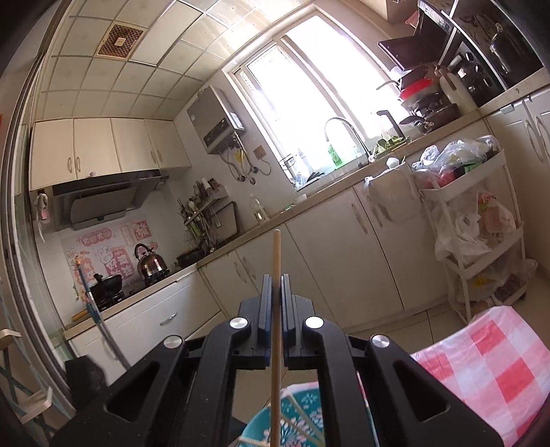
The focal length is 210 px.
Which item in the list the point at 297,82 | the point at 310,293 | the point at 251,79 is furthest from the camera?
the point at 251,79

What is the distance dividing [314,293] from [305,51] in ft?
5.964

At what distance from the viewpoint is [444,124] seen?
60.1 cm

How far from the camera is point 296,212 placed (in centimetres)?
98.8

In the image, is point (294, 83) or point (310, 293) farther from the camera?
point (294, 83)

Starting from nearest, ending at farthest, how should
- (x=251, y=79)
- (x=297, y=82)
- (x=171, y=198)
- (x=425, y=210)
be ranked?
(x=425, y=210)
(x=297, y=82)
(x=251, y=79)
(x=171, y=198)

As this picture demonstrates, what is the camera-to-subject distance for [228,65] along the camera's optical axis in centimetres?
149.4

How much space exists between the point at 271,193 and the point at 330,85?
0.978 meters

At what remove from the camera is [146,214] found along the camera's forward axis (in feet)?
5.675

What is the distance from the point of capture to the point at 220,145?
5.153ft

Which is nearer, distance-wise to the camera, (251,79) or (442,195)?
(442,195)

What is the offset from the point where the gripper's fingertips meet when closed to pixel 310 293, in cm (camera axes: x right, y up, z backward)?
(17.8, -29.5, -93.8)

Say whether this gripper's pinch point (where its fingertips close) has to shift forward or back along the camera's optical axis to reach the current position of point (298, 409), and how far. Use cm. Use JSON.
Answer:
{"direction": "forward", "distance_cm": 3.8}

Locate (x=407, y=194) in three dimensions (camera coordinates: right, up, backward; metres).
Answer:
(0.451, 0.125, -0.626)

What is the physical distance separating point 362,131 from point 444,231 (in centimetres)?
101.8

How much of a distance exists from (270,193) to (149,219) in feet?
3.832

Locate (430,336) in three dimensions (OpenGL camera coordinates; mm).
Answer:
(688, -473, -669)

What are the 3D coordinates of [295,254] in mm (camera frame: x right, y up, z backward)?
(95, -122, -1048)

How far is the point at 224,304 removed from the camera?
138.8 cm

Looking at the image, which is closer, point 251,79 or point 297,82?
point 297,82

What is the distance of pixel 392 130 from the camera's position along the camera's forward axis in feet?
3.630

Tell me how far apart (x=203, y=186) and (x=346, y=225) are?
1.349 m

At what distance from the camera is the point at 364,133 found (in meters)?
1.284

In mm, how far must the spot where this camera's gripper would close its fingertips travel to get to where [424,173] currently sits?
648

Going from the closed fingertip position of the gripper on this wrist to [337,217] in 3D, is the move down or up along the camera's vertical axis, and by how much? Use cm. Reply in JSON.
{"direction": "up", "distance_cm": 9.2}

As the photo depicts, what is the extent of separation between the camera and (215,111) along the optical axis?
1461 mm

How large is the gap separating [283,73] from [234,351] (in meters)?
1.915
